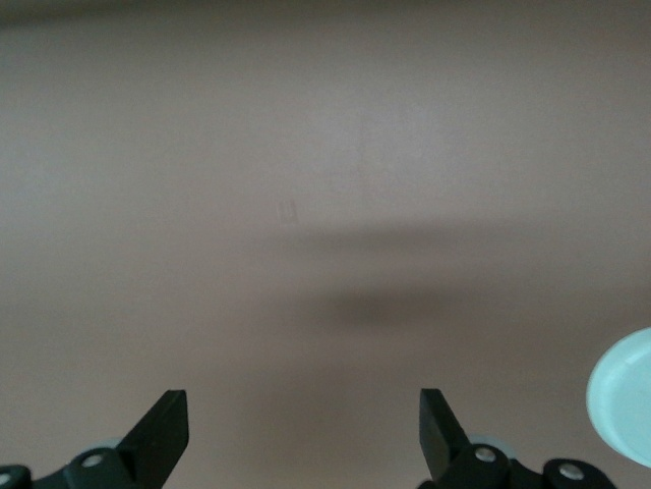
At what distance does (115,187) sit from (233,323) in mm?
234

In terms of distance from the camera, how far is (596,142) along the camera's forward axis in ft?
1.387

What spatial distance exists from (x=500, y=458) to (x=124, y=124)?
21.10 inches

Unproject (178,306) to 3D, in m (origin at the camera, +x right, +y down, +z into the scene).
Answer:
(-0.202, 0.077, 0.529)

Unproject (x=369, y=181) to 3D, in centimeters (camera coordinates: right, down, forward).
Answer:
(4.8, -7.9, 46.4)

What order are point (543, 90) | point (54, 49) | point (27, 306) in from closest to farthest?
point (543, 90) < point (54, 49) < point (27, 306)

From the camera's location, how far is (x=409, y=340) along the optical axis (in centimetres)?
49.4

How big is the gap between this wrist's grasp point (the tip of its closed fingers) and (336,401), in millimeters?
387

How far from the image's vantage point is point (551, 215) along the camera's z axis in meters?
0.444

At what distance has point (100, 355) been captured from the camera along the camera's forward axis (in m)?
0.561

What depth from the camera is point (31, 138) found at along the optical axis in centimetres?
51.3

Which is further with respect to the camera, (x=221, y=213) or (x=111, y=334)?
(x=111, y=334)

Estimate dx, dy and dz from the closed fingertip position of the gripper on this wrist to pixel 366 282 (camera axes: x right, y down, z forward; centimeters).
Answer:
(5.7, -2.1, 32.3)

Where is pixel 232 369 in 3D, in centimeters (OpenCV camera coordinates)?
(-13.1, 16.4, 53.6)

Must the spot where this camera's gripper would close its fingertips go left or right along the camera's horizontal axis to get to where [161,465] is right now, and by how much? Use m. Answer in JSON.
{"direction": "left", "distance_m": 0.045}

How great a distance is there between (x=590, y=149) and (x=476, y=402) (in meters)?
0.327

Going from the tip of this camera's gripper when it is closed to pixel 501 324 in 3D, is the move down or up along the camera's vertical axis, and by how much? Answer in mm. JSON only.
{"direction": "down", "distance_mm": 29}

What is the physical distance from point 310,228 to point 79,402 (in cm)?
44.2

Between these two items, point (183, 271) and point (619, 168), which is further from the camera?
point (183, 271)

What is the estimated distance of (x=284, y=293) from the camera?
505 millimetres

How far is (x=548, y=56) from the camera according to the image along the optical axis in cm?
41.4

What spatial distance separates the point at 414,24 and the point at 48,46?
0.446 meters

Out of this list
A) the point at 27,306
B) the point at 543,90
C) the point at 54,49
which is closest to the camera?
the point at 543,90

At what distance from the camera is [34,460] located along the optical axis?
0.614 m

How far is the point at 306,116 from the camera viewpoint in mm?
460

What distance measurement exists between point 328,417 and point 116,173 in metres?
0.424
